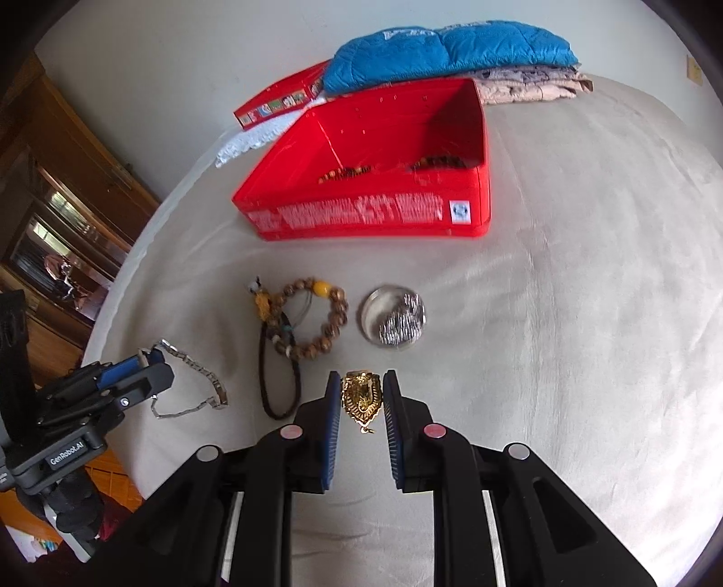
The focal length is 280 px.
> how far is the surface at (134, 348) from the surface at (493, 167) in real life
Options: 259.1 centimetres | 54.9 centimetres | 119.2 centimetres
54.9 centimetres
> how far is the surface at (410, 198) from the surface at (411, 266) in real life
Options: 11.7 centimetres | 25.3 centimetres | 5.4 centimetres | 54.9 centimetres
5.4 centimetres
> how far is the surface at (264, 508) from the surface at (532, 128) in real life
Options: 13.5 centimetres | 41.9 centimetres | 23.7 centimetres | 7.6 centimetres
41.9 centimetres
> Identify the one closer to the camera: the surface at (411, 266) or the surface at (134, 348).
Options: the surface at (134, 348) | the surface at (411, 266)
the surface at (411, 266)
> what is distance of the surface at (410, 198) to the camera
Options: 11.8 centimetres | 19.3 centimetres
19.3 centimetres
